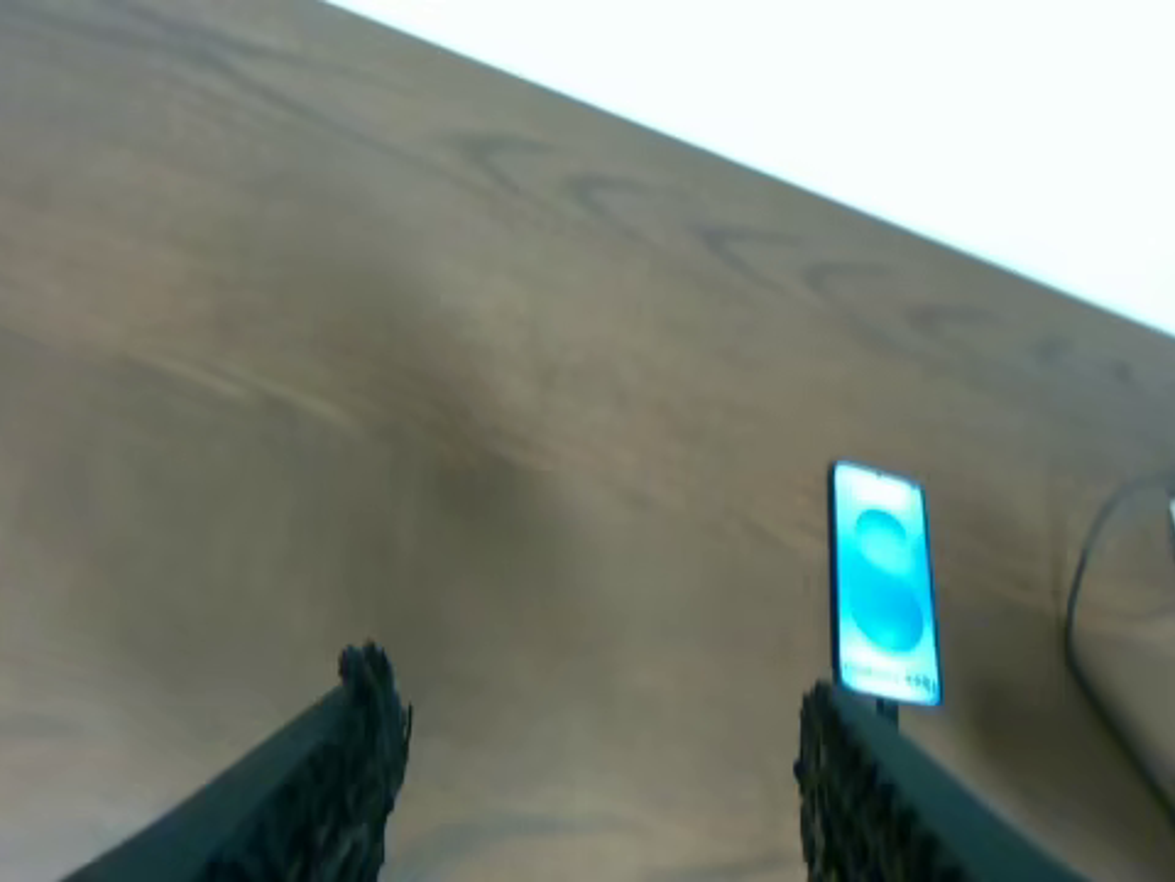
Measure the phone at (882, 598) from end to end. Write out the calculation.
Real size ≈ 15.6 cm
Edge pixels: (875, 472), (888, 699)
Apparent size = √((888 - 875)² + (699 - 472)²) = 227 px
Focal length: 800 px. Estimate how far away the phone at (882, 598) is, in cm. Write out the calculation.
Depth = focal length × real size / apparent size = 800 × 15.6 / 227 = 55.0 cm
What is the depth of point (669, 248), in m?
0.604
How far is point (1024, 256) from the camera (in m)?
0.724
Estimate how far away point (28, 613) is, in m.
0.360
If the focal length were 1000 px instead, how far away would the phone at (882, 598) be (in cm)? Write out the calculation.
Depth = focal length × real size / apparent size = 1000 × 15.6 / 227 = 68.7 cm
